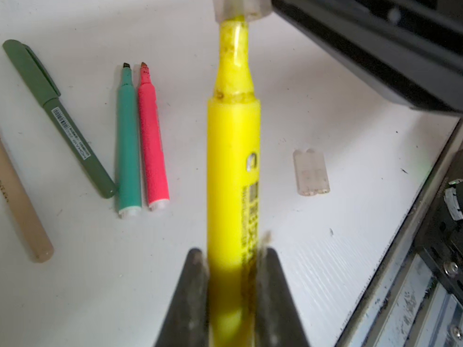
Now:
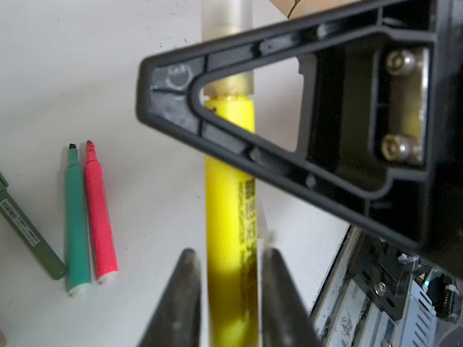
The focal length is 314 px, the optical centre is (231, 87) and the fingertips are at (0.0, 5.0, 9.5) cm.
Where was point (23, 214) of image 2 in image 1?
[74, 125]
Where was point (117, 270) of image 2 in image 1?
[168, 199]
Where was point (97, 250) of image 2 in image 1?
[149, 175]
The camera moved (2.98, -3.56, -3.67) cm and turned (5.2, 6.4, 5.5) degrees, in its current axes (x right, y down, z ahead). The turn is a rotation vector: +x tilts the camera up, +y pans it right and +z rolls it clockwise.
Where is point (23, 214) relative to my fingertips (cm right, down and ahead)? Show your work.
In image 1: (74, 125)
Lens distortion: small, but non-square pixels can throw off triangulation
Depth by eye ≈ 24.7 cm
Right of the camera ≈ -16.4 cm
Down from the camera ≈ 9.3 cm
From the fingertips = (right, down, depth) - fingertips = (-16.4, 9.3, 24.7) - (0.0, 5.0, 9.5) = (-16.4, 4.3, 15.2) cm
If I closed now, would that point be between the fingertips? no
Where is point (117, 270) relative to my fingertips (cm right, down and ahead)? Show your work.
In image 1: (168, 199)
Lens distortion: small, but non-square pixels can throw off triangulation
Depth by eye ≈ 25.1 cm
Right of the camera ≈ -9.1 cm
Down from the camera ≈ 13.7 cm
From the fingertips = (right, down, depth) - fingertips = (-9.1, 13.7, 25.1) - (0.0, 5.0, 9.5) = (-9.1, 8.7, 15.6) cm
If I closed now, would that point be between the fingertips? no
